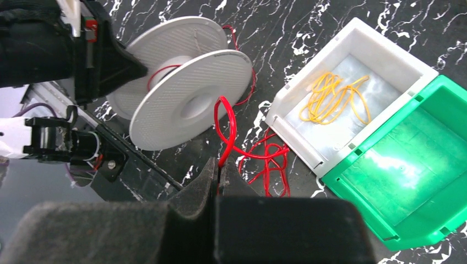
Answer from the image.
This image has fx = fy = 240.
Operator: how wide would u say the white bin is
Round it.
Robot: Just about 12 cm.
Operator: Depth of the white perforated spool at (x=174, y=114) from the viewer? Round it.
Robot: It's roughly 31 cm from the lens.
